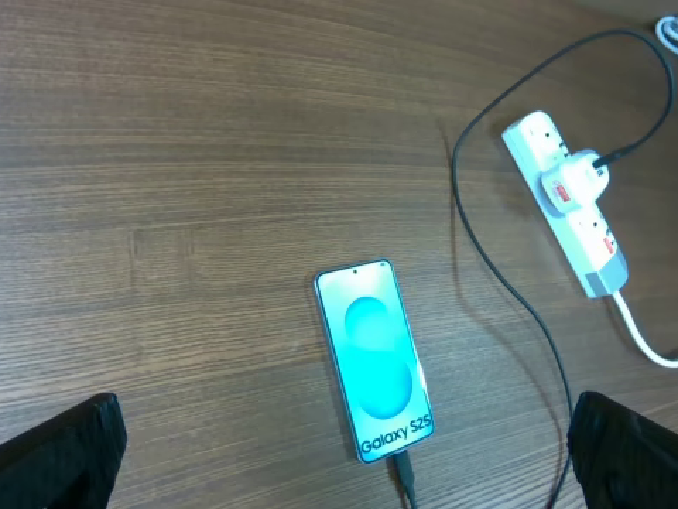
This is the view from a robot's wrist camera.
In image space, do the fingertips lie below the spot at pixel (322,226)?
Yes.
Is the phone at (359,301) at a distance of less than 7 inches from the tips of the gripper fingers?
no
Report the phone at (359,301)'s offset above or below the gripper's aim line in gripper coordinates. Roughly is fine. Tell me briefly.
Shift 5 inches down.
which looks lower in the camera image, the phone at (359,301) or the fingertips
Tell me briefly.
The fingertips are lower in the camera image.
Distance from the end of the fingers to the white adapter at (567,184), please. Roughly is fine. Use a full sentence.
The distance separating the white adapter at (567,184) from the fingertips is 16 inches.
